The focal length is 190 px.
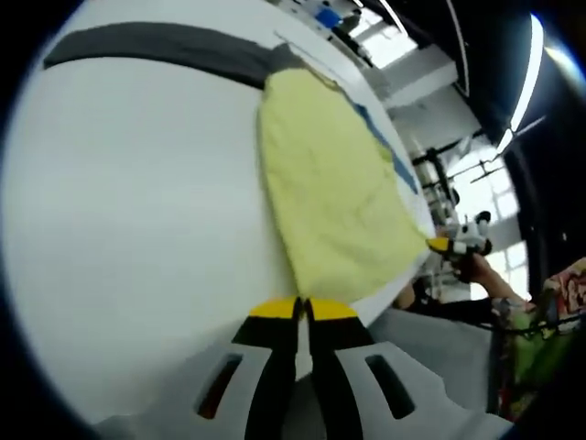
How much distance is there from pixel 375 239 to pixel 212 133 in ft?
0.71

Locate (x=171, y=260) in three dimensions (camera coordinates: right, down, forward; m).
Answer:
(-0.068, 0.024, 0.084)

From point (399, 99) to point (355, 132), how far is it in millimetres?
4386

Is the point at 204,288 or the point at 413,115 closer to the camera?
the point at 204,288

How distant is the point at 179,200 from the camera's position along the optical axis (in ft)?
0.32

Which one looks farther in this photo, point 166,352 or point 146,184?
point 146,184

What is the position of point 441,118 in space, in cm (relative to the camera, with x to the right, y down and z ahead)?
(336.6, -230.6, 332.3)

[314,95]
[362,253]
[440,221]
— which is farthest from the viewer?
[440,221]

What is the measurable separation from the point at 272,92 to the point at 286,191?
126 millimetres

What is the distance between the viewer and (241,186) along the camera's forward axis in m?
0.13

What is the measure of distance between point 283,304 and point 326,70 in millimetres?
533

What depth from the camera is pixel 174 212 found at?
0.09m

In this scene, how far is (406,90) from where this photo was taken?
10.183ft

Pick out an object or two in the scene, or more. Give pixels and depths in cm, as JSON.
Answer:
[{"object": "yellow garment", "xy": [334, 202], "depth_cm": 19.8}, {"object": "white counter", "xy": [137, 229], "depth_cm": 7.5}]

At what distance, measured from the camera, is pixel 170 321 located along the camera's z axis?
0.235 ft

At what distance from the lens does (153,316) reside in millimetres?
66

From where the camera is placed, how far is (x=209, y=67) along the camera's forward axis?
0.14 m

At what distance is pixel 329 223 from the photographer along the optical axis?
0.595 ft
